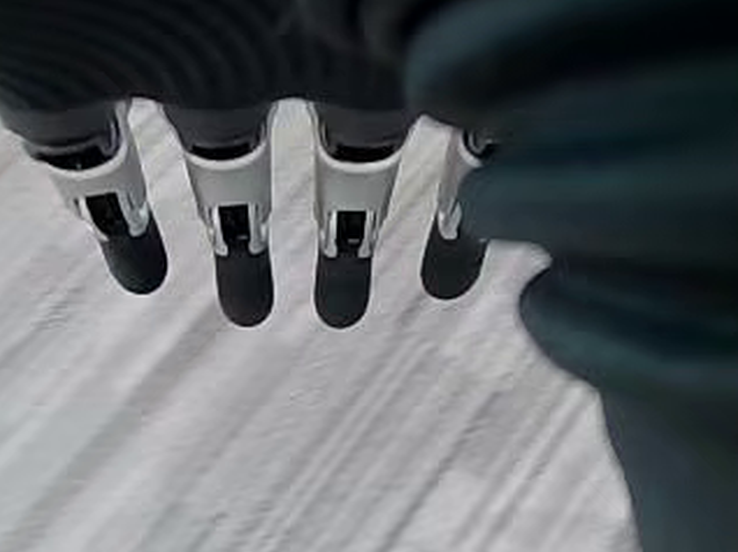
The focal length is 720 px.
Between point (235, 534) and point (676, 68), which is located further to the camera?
point (235, 534)

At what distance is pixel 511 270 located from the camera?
727 mm

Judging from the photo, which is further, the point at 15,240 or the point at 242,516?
the point at 15,240

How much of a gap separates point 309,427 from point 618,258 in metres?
0.585

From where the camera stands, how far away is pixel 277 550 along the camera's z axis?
0.564 metres

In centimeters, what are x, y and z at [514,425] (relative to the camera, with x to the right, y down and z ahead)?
(12.6, 13.1, 63.6)

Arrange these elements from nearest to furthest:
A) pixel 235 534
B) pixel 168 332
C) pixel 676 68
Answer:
pixel 676 68 → pixel 235 534 → pixel 168 332

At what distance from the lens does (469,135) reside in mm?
81

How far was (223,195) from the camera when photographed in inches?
5.66

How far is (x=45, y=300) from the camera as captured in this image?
2.290 feet

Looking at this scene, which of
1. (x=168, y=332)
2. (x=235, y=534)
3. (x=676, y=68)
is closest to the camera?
(x=676, y=68)

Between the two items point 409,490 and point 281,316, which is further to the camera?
point 281,316

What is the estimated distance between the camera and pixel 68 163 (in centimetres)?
11.6

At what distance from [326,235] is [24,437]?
0.572m

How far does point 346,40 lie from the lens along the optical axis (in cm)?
6.9

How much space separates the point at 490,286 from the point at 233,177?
59.6 cm

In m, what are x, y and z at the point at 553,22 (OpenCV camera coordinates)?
(0.013, -0.017, 0.057)

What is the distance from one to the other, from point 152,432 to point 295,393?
0.439 ft

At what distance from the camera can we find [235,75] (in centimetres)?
7.7

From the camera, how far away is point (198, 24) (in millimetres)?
71

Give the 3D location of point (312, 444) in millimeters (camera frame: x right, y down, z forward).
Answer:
(-49, 146, 619)

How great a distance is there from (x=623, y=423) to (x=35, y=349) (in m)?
0.690

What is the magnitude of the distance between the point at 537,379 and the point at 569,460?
7.9cm
